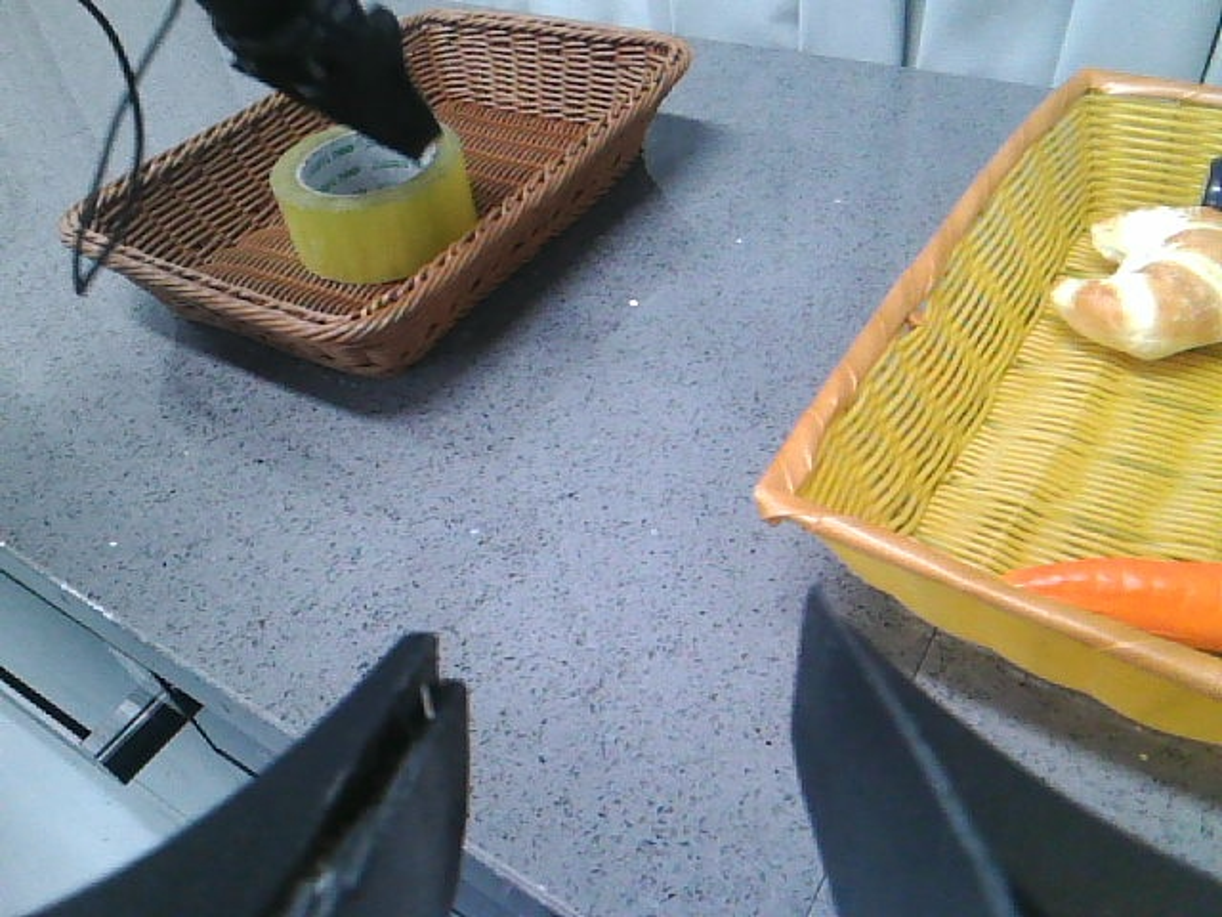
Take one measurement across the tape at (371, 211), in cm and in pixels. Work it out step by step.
Actual span ~ 10.5 cm
Edge pixels: (284, 223), (466, 178)
Span in the image = sqrt((466 - 284)**2 + (223 - 178)**2) = 187 px
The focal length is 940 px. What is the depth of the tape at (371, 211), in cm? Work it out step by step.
Distance from the camera = focal length * actual span / span in the image = 940 * 10.5 / 187 = 52.8 cm
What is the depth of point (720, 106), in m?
0.695
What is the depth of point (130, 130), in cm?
76.7
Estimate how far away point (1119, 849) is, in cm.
6.6
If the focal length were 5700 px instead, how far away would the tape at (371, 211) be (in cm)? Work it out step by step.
Distance from the camera = focal length * actual span / span in the image = 5700 * 10.5 / 187 = 320.1 cm
